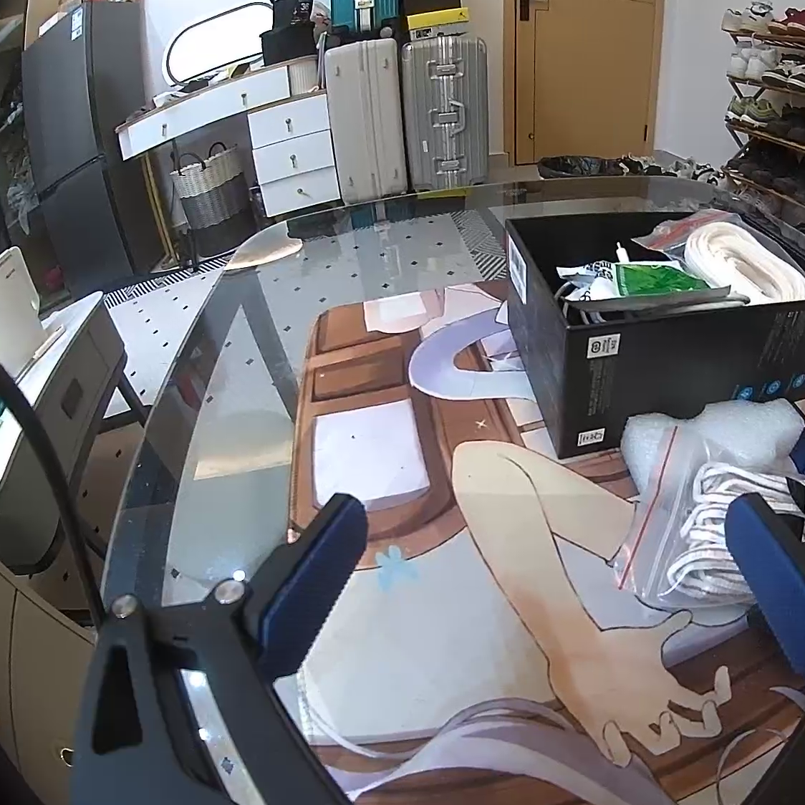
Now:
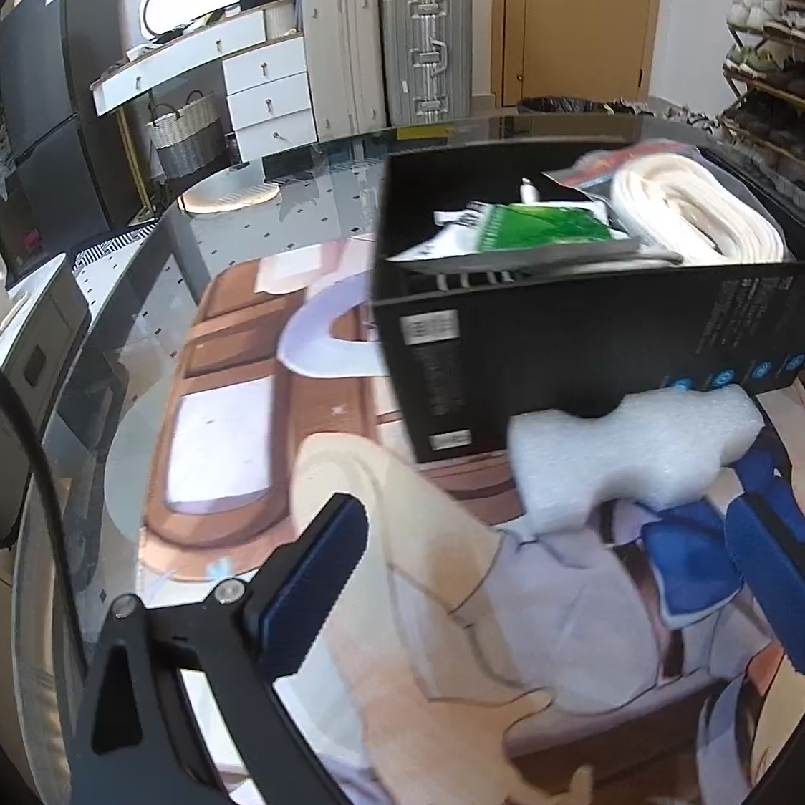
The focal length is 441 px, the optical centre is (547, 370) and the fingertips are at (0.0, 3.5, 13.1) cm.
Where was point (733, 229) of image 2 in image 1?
[773, 278]
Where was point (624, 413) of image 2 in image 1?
[706, 416]
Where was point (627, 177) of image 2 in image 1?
[696, 241]
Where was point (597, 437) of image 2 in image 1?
[689, 433]
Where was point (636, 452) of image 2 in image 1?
[718, 444]
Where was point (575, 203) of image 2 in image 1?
[661, 262]
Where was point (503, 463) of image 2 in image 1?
[621, 456]
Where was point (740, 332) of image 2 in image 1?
[786, 351]
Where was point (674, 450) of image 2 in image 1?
[744, 442]
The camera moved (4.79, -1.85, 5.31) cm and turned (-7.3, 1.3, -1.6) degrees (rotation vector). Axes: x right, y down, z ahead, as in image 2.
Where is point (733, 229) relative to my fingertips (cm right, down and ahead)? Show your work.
Match in image 1: (773, 278)
Lens distortion: too large to triangulate
Estimated depth ≈ 15.8 cm
Right of the camera ≈ 7.4 cm
Down from the camera ≈ -5.6 cm
From the fingertips = (right, down, depth) - fingertips = (7.4, -5.6, 15.8) - (0.0, 3.5, 13.1) = (7.4, -9.1, 2.7) cm
Would closing now pinch that exact spot? no
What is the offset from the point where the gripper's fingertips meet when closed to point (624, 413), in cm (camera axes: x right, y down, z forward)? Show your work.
Match in image 1: (706, 416)
Lens distortion: too large to triangulate
Estimated depth ≈ 14.8 cm
Right of the camera = (x - centre x) * depth / focal length = (624 - 547) * 14.8 / 441 = 2.6 cm
Down from the camera = (y - centre y) * depth / focal length = (413 - 370) * 14.8 / 441 = 1.4 cm
From the fingertips = (right, down, depth) - fingertips = (2.6, 1.4, 14.8) - (0.0, 3.5, 13.1) = (2.6, -2.1, 1.7) cm
Would closing now pinch that exact spot? no
